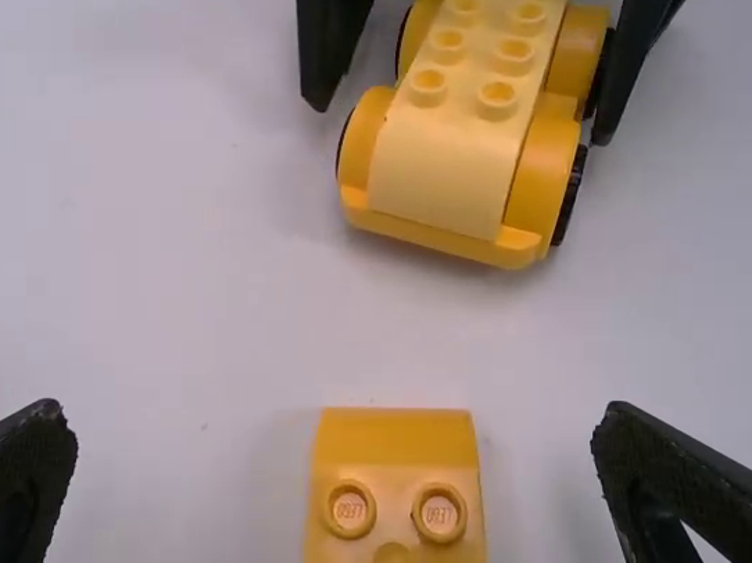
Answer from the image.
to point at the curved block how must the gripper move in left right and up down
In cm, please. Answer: right 1.3 cm and down 1.1 cm
